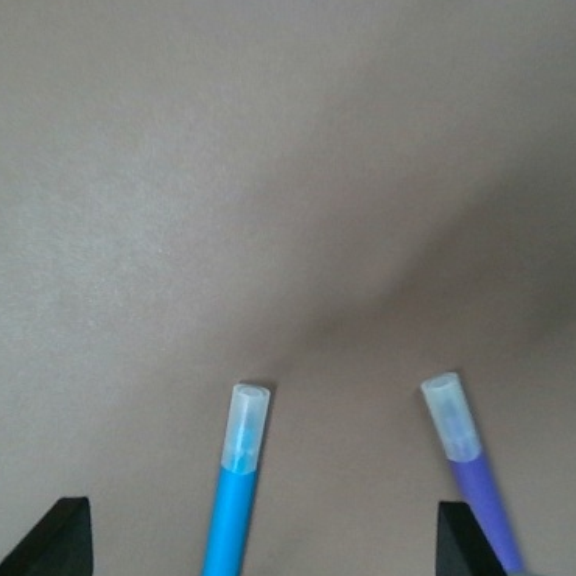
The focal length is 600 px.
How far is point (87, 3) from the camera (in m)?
0.227
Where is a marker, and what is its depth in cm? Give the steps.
Pixel: (249, 399)
Opposite edges: (211, 522), (248, 529)
Size in the image = sqrt((248 - 211)^2 + (529 - 522)^2) = 38 px
Actual size ≈ 1.6 cm
Distance = focal length * actual size / size in the image = 600 * 1.6 / 38 = 25.3 cm
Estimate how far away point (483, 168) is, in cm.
24.1
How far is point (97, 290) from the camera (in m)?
0.248
